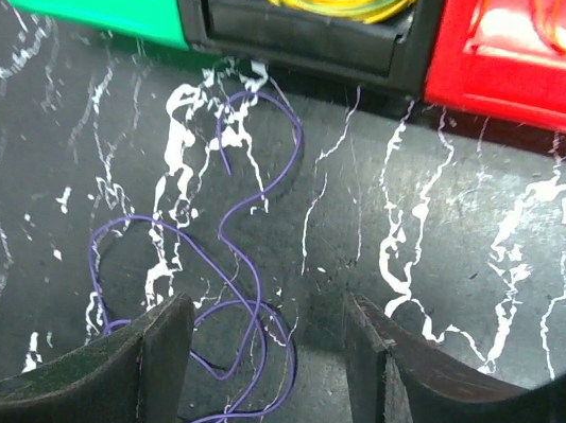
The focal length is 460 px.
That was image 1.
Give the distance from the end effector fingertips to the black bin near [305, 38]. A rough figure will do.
12 centimetres
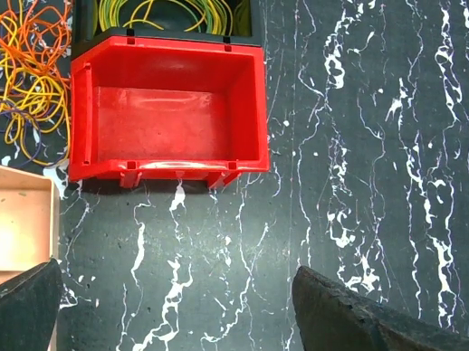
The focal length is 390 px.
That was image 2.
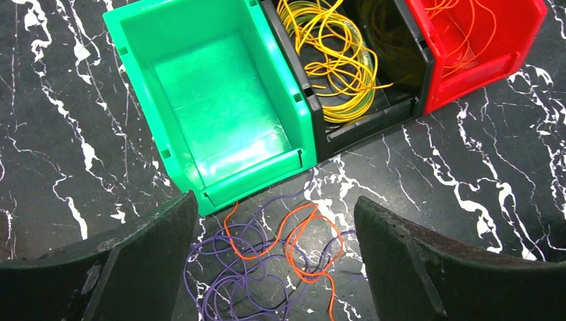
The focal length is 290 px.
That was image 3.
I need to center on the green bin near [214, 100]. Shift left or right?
left
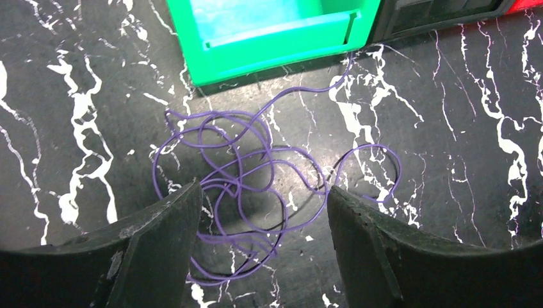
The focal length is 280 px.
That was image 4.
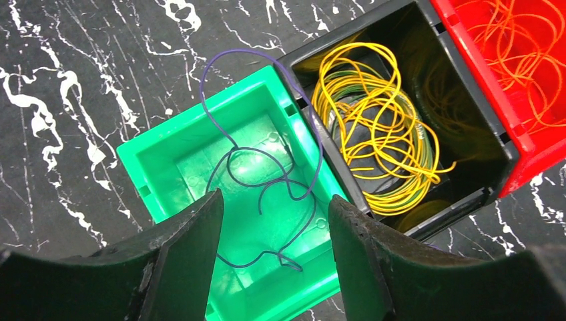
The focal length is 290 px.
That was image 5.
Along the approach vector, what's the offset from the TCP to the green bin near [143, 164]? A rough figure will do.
4 centimetres
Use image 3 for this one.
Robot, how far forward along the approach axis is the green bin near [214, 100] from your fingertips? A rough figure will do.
16 centimetres
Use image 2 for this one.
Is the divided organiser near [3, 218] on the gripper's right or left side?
left
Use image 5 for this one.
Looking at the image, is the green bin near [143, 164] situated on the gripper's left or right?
left
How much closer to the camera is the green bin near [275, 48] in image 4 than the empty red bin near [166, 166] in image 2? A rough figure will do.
17 centimetres
